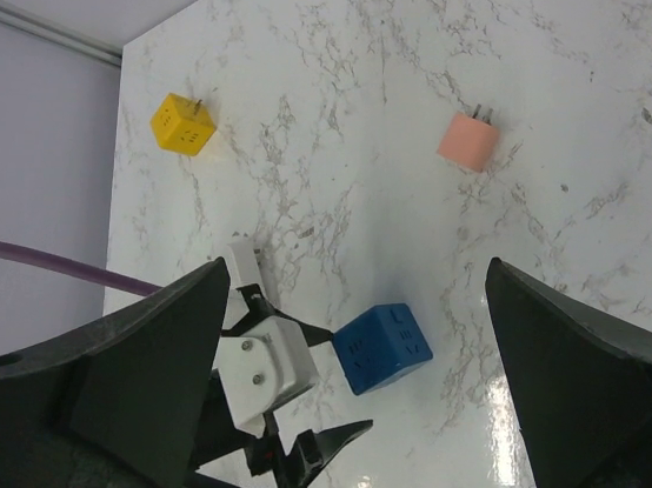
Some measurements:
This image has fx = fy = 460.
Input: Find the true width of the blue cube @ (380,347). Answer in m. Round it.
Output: 0.08 meters
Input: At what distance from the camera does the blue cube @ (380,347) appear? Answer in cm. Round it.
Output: Roughly 39 centimeters from the viewpoint.
